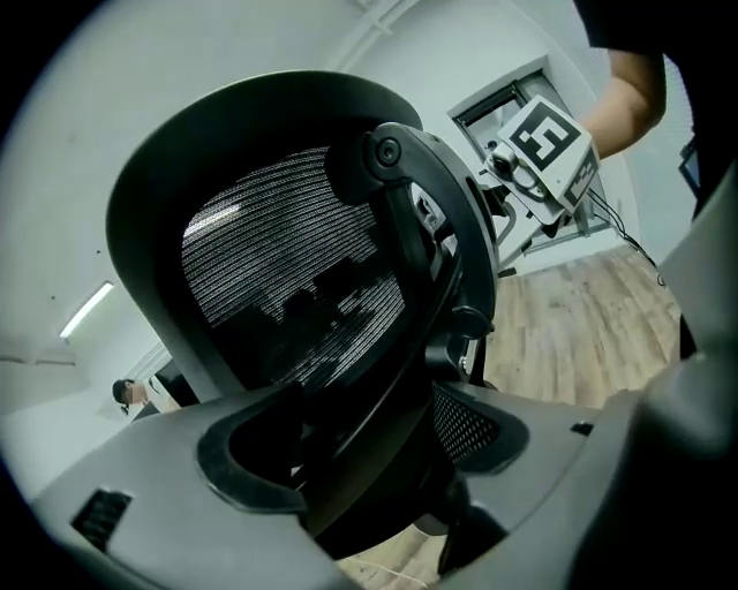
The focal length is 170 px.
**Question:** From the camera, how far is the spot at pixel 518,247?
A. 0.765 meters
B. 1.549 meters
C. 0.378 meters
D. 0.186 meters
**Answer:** B.

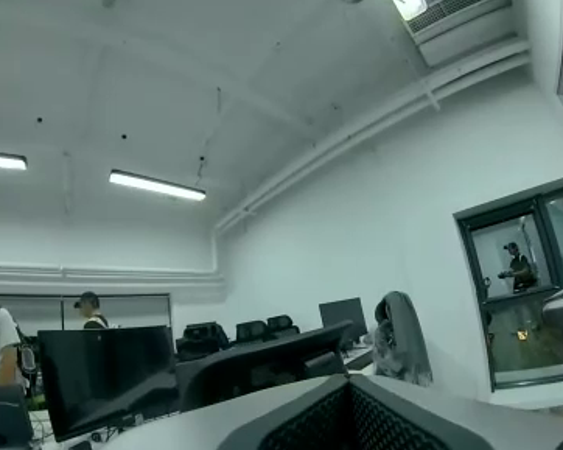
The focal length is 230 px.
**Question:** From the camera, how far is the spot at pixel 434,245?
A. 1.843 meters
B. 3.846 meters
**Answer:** A.

